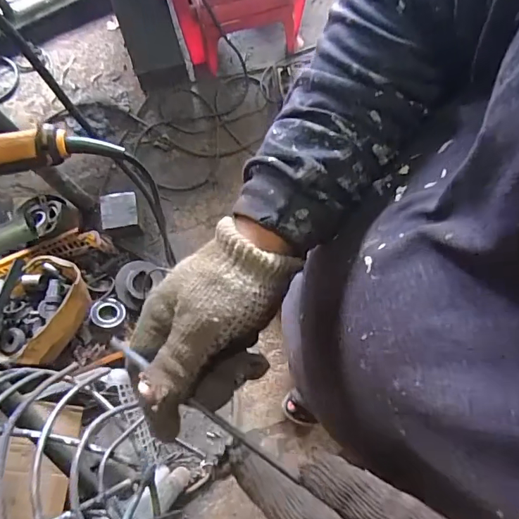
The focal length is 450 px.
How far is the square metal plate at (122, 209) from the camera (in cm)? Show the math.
Edge pixels: (118, 192), (118, 230)
True size ≈ 10.6 cm
Apparent size = 230 − 192 = 38 px
Distance from the camera = focal length × true size / apparent size = 450 × 10.6 / 38 = 125.5 cm
